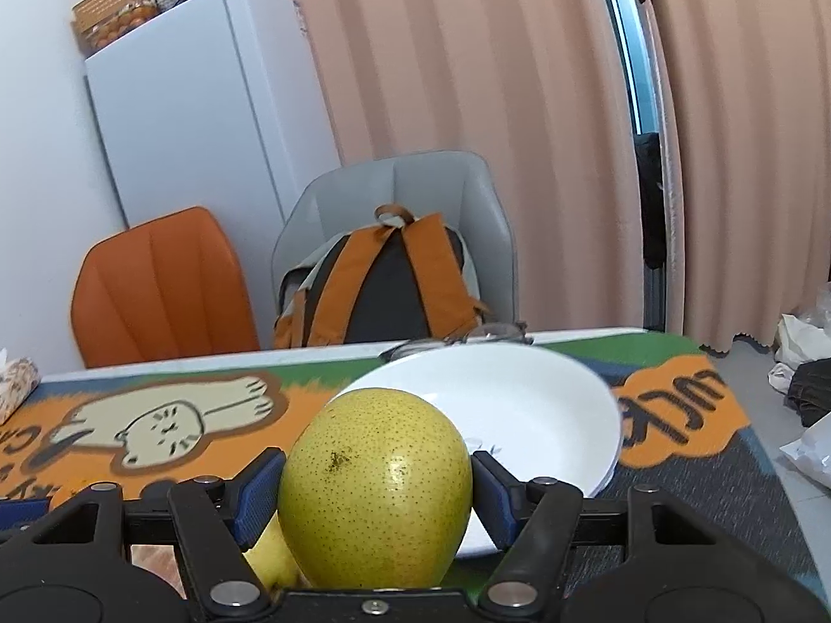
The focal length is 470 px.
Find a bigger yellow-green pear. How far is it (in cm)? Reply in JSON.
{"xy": [373, 504], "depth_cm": 10.7}
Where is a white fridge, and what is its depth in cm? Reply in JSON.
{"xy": [208, 101], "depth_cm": 99.5}
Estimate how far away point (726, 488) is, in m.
0.223
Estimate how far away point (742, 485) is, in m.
0.219
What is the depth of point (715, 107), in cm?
104.6
